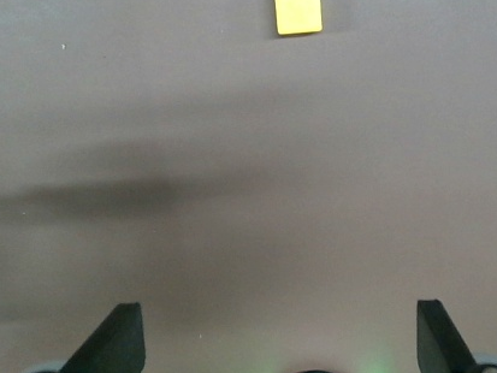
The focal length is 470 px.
Fingertips to the yellow block located at (x=299, y=4): how far?
[1] 83.1 cm
[2] 20.8 cm
[3] 10.4 cm
[4] 41.6 cm
4
